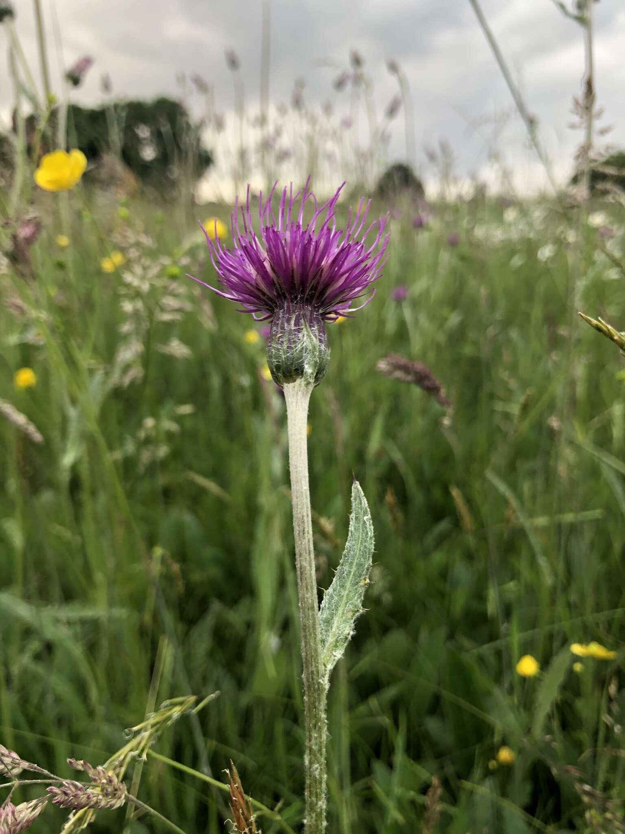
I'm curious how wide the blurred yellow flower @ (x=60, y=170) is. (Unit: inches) 0.9 inches
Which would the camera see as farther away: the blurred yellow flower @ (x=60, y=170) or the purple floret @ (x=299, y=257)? the blurred yellow flower
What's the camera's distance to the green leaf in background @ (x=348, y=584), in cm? 14.3 centimeters
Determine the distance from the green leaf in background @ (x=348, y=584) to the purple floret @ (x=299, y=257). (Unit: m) 0.065 meters
